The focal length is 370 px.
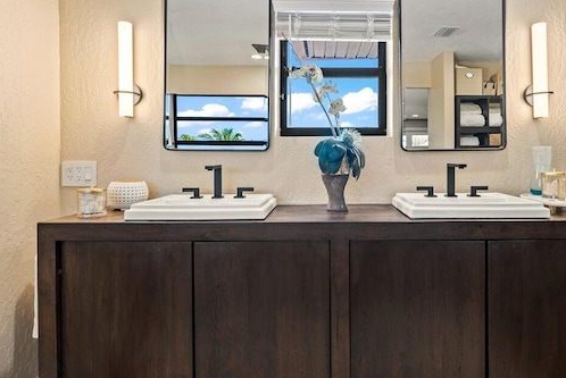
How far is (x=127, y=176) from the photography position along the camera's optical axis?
71.3 inches

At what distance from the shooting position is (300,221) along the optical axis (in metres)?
1.30

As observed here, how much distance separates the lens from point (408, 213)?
1.38m

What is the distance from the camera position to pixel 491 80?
5.62ft

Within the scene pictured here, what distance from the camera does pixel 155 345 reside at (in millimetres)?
1345

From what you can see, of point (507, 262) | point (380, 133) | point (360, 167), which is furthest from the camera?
point (380, 133)

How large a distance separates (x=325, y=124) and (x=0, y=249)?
1440 mm

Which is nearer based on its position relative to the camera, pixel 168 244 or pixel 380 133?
pixel 168 244

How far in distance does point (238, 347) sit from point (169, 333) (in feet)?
0.80

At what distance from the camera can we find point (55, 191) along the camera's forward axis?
5.83 feet

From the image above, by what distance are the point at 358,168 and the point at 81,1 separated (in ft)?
5.00

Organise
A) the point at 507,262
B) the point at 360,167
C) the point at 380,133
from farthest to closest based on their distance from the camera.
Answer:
the point at 380,133
the point at 360,167
the point at 507,262

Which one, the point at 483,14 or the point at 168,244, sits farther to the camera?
the point at 483,14

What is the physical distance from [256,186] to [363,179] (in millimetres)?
516

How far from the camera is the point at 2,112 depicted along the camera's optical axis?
1477 millimetres

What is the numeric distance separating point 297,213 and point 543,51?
1375mm

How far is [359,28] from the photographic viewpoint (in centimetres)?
175

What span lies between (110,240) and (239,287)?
0.48 meters

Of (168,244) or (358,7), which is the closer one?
(168,244)

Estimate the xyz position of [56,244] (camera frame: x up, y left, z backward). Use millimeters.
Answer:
(-192, 788, -1338)

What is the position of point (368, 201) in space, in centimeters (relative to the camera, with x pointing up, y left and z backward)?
(-6, -41, -178)

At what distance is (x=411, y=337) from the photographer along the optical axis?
4.27ft

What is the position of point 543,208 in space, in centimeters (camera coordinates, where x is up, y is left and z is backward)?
(-7, -94, -131)
